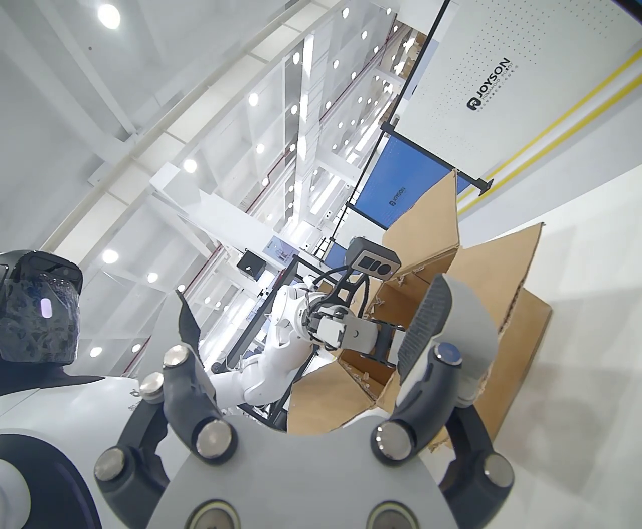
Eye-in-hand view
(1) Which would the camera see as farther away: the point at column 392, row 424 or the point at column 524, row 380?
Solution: The point at column 524, row 380.
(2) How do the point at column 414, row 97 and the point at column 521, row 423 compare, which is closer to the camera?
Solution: The point at column 521, row 423.
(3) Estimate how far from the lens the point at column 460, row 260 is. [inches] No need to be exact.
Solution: 13 inches.
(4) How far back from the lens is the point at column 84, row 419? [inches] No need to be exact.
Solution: 13 inches.
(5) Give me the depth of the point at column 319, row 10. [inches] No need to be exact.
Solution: 197 inches.
